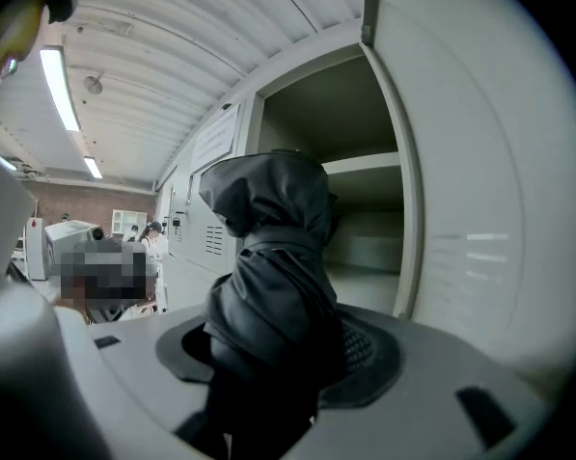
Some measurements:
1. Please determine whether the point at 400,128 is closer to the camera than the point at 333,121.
Yes.
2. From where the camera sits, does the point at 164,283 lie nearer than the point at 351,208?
No.
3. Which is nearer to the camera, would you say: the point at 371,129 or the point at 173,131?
It's the point at 371,129.
